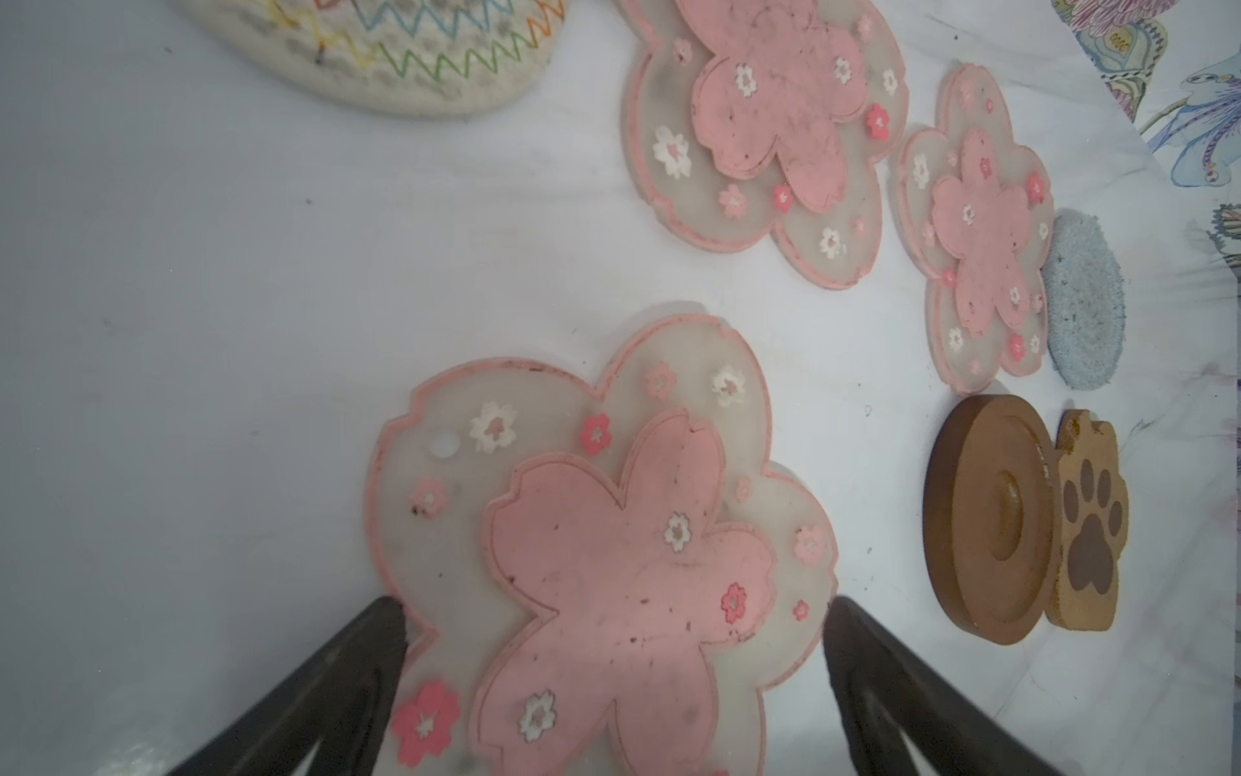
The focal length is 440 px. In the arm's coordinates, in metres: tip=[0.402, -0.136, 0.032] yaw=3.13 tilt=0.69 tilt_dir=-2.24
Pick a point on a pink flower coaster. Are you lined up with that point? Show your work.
Pink flower coaster: at (605, 561)
Spot straight below the gripper: (569, 589)
Offset right in the image ≈ 0.011 m
Offset up in the image ≈ 0.005 m
Image right, in the arm's axes = (cos(yaw), sin(yaw)) = (cos(3.13), sin(3.13)) = (-1.000, 0.012)
Image up, in the arm's axes = (-sin(yaw), cos(yaw)) = (-0.012, -1.000)
Move = offset right * image right + offset up * image up = 0.011 * (-1.000, 0.012) + 0.005 * (-0.012, -1.000) = (-0.011, -0.005) m
New position = tip + move = (0.402, -0.136) + (-0.011, -0.005) = (0.391, -0.141) m
Distance to move = sqrt((-0.011)^2 + (-0.005)^2) = 0.012 m
Lined up (within 0.02 m)? 0.012 < 0.02, so yes
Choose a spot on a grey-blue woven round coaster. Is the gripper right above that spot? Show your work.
Grey-blue woven round coaster: at (1083, 281)
Spot straight below the gripper: (569, 589)
Offset right in the image ≈ 0.339 m
Offset up in the image ≈ 0.115 m
Image right, in the arm's axes = (cos(yaw), sin(yaw)) = (cos(3.13), sin(3.13)) = (-1.000, 0.012)
Image up, in the arm's axes = (-sin(yaw), cos(yaw)) = (-0.012, -1.000)
Move = offset right * image right + offset up * image up = 0.339 * (-1.000, 0.012) + 0.115 * (-0.012, -1.000) = (-0.340, -0.111) m
New position = tip + move = (0.402, -0.136) + (-0.340, -0.111) = (0.062, -0.247) m
Distance to move = sqrt((-0.340)^2 + (-0.111)^2) = 0.358 m
Lined up (within 0.02 m)? 0.358 >= 0.02, so no
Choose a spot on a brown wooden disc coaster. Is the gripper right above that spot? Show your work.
Brown wooden disc coaster: at (993, 483)
Spot straight below the gripper: (569, 589)
Offset right in the image ≈ 0.212 m
Offset up in the image ≈ 0.009 m
Image right, in the arm's axes = (cos(yaw), sin(yaw)) = (cos(3.13), sin(3.13)) = (-1.000, 0.012)
Image up, in the arm's axes = (-sin(yaw), cos(yaw)) = (-0.012, -1.000)
Move = offset right * image right + offset up * image up = 0.212 * (-1.000, 0.012) + 0.009 * (-0.012, -1.000) = (-0.212, -0.006) m
New position = tip + move = (0.402, -0.136) + (-0.212, -0.006) = (0.190, -0.142) m
Distance to move = sqrt((-0.212)^2 + (-0.006)^2) = 0.212 m
Lined up (within 0.02 m)? 0.212 >= 0.02, so no
